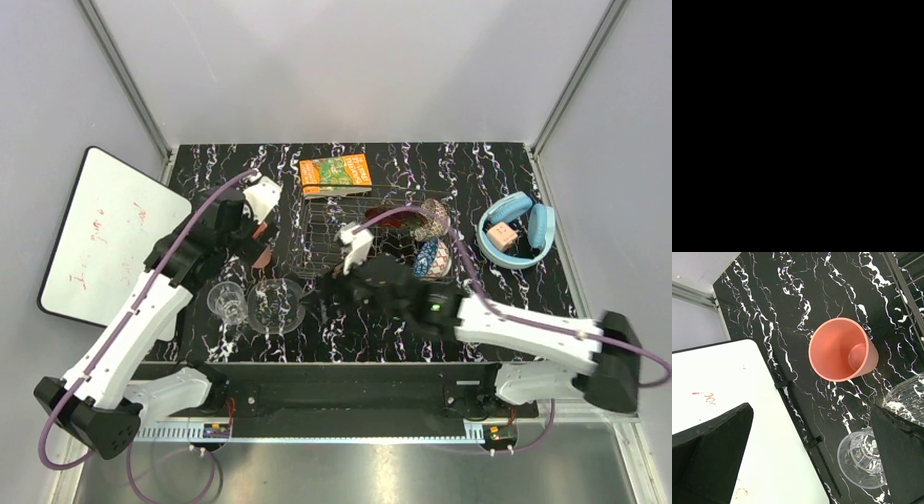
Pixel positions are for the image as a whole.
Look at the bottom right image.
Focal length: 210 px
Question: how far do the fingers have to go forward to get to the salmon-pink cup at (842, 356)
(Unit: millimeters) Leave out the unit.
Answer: 202

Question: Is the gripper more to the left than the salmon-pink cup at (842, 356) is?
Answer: yes

